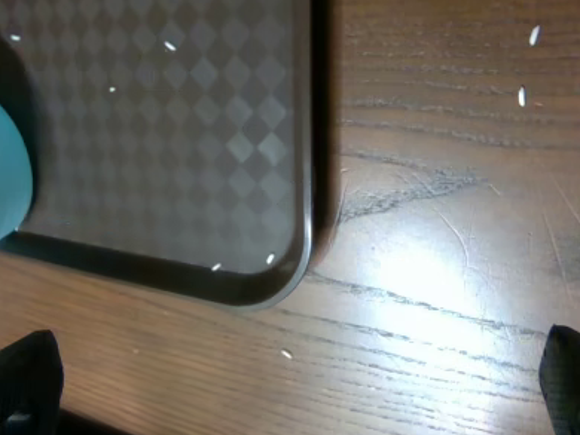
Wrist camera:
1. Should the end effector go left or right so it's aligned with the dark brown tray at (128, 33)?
Relative to my fingers, the dark brown tray is on my left.
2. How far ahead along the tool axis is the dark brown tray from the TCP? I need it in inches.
In the pointing direction, the distance still to close between the jaws and the dark brown tray is 7.3 inches.
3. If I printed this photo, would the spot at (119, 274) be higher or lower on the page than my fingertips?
In the photo, the spot at (119, 274) appears higher than the fingertips.
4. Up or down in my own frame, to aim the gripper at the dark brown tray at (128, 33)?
In the gripper's frame, the vertical direction toward the dark brown tray at (128, 33) is up.
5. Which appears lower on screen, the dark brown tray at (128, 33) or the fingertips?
The fingertips are lower in the camera image.
